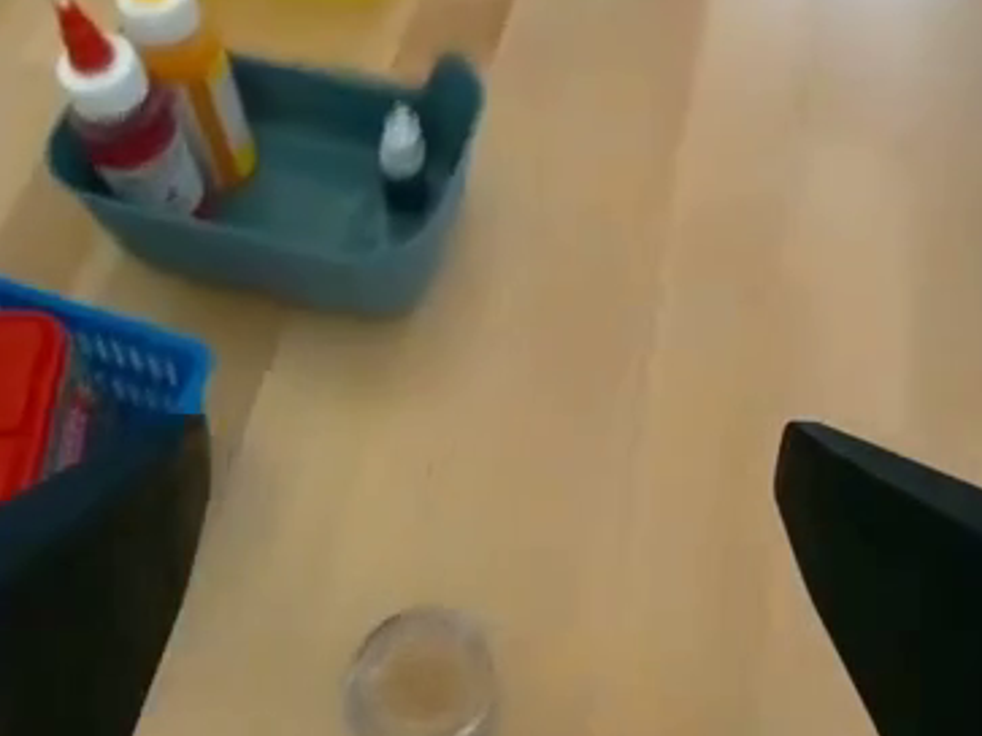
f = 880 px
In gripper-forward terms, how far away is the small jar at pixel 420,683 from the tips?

It's 4.9 in.

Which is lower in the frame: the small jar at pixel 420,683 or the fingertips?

In the frame, the small jar at pixel 420,683 appears lower than the fingertips.

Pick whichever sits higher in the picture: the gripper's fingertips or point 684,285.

Point 684,285 is higher in the picture.

